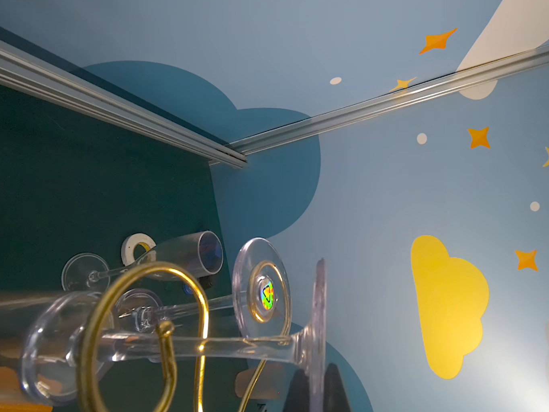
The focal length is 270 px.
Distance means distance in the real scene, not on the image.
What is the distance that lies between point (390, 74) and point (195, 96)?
0.407 meters

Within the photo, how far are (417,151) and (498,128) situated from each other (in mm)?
190

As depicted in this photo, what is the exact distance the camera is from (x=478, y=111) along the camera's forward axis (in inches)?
24.24

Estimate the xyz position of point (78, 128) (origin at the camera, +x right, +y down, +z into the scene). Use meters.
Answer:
(-0.299, -0.110, 0.481)

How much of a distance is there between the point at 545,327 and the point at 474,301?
0.170 metres

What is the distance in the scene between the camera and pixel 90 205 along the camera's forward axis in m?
0.467

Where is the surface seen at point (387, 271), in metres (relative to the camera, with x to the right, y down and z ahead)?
(0.308, 0.168, 0.683)

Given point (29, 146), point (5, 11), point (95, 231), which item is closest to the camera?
point (5, 11)

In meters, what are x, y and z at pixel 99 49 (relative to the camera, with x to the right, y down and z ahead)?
(-0.220, -0.187, 0.402)

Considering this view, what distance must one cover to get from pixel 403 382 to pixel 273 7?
823 mm

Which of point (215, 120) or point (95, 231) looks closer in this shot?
point (95, 231)

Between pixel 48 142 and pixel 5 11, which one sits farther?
pixel 48 142

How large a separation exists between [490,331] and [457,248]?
0.213m

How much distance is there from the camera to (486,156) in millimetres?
607

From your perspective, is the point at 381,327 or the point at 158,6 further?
the point at 381,327

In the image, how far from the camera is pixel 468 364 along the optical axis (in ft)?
1.996

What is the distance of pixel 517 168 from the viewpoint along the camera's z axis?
0.584 meters

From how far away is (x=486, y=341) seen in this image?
1.954ft

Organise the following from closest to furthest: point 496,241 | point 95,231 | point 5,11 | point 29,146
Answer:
point 5,11
point 29,146
point 95,231
point 496,241

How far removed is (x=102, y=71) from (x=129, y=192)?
7.25 inches

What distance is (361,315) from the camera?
27.76 inches

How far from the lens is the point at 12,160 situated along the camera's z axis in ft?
1.282

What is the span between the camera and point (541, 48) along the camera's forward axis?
0.552 meters
